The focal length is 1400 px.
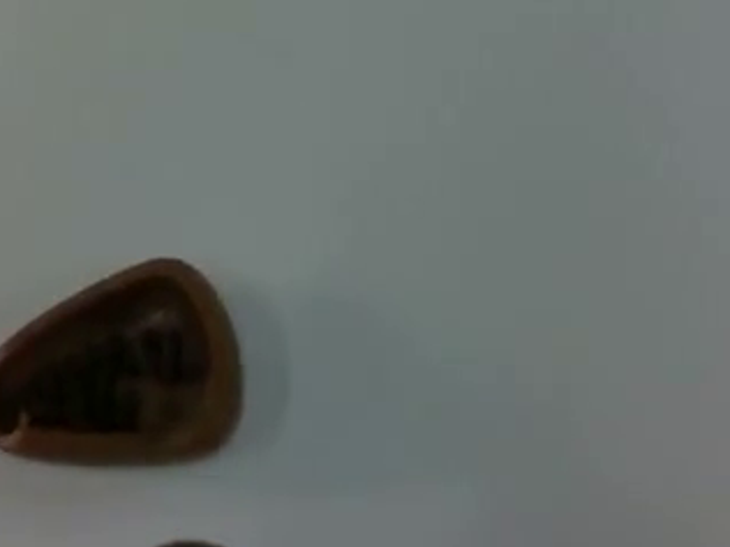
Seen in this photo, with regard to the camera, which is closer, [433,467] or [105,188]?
[433,467]

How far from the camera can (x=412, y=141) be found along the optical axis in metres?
0.548

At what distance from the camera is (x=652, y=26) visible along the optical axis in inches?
22.43

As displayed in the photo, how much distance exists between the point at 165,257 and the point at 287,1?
140 millimetres

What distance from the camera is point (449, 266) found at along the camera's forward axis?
20.51 inches

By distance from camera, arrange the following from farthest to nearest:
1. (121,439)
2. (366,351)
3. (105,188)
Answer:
(105,188) → (366,351) → (121,439)

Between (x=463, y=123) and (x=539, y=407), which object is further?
(x=463, y=123)

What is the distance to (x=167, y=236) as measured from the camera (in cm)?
53.1

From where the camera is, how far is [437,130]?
55.0 centimetres

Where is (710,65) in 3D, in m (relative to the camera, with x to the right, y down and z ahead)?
(0.134, -0.081, 0.559)

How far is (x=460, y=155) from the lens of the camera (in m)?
0.543

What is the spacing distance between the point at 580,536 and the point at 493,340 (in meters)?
0.076

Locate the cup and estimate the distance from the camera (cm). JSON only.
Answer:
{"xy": [112, 368], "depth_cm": 50.2}

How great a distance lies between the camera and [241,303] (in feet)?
1.696

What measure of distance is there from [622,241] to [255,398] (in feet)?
0.482

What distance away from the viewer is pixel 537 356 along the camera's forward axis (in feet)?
1.647

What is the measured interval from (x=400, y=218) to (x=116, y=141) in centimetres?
11.8

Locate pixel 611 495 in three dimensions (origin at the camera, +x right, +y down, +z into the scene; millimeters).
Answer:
(82, 74, 477)
